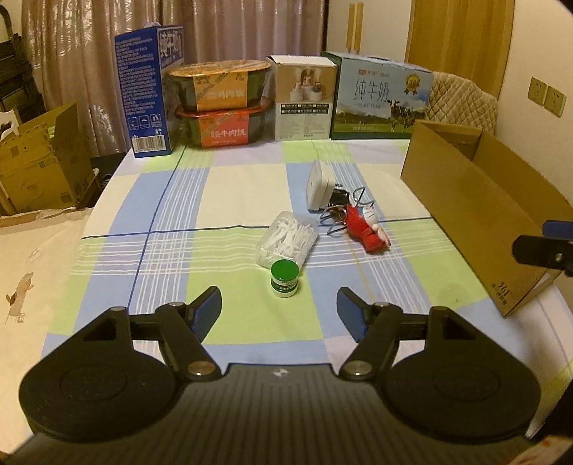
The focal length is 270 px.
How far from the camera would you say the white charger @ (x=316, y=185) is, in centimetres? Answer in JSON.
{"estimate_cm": 37.5}
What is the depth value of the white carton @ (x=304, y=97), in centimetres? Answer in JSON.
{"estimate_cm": 52.3}
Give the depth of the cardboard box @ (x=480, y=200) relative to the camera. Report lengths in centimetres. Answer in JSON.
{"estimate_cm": 29.4}
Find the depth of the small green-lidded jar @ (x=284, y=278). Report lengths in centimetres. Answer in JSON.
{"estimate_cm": 28.1}
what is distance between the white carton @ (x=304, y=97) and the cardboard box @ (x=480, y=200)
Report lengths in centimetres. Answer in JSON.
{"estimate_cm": 40.1}
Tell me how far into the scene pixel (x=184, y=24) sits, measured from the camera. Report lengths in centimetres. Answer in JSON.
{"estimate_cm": 103.4}
